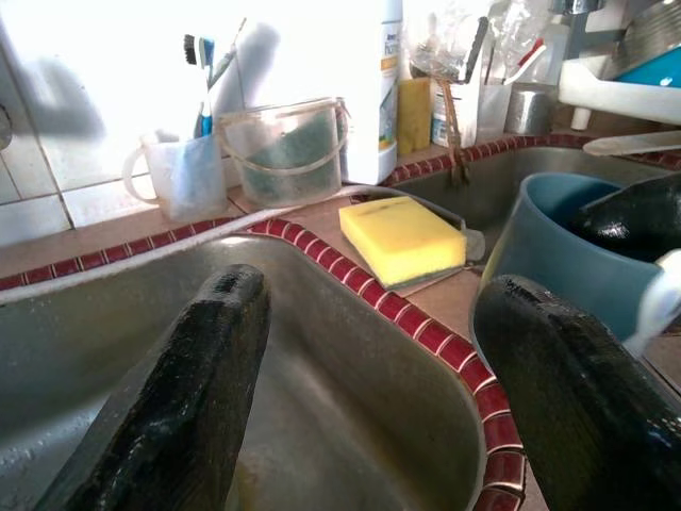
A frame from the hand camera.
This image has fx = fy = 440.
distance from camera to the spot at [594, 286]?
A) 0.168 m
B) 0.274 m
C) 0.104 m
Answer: A
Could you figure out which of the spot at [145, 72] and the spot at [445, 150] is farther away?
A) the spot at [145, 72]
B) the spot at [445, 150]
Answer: B
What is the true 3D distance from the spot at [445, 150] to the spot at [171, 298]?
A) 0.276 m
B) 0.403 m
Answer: B
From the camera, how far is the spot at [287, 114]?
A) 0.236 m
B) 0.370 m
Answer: B
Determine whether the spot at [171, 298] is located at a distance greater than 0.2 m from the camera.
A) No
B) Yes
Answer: B
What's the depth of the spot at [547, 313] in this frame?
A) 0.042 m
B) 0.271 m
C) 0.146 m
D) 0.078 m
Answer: D
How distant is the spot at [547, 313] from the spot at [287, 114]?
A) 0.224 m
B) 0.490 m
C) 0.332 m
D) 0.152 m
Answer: C
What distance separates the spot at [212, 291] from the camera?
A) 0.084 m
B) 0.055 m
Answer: A
